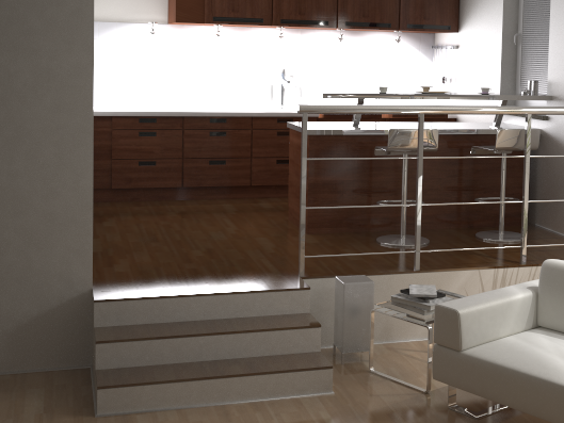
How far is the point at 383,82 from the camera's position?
30.9ft

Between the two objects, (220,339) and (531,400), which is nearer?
(531,400)

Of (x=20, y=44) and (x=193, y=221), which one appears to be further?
(x=193, y=221)

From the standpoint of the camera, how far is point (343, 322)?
553 centimetres

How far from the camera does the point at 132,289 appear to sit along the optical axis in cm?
548

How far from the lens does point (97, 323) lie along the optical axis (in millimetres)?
5274

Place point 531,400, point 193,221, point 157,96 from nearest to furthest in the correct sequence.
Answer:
point 531,400 → point 193,221 → point 157,96

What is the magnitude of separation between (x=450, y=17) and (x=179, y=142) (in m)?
2.84

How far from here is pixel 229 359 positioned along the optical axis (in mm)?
5206

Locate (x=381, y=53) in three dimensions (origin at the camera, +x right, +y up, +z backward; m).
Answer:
(1.01, 1.60, -9.36)

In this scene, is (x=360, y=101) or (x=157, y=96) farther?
(x=157, y=96)

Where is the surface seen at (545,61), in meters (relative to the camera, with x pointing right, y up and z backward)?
(2.18, 1.24, -7.51)

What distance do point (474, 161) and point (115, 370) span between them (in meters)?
3.46

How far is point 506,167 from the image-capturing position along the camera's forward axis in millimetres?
7349

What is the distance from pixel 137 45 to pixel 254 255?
3.29 meters

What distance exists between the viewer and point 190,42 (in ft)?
29.3

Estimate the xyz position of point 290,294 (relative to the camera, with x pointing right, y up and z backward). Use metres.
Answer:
(0.06, -0.47, -5.50)

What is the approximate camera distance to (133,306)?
17.4 feet

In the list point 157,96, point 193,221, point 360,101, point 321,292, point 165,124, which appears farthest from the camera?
point 157,96

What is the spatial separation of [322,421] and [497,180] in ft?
10.7

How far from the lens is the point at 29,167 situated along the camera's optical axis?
530cm

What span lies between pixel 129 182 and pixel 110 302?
3.24 metres

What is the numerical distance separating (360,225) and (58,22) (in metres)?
2.91
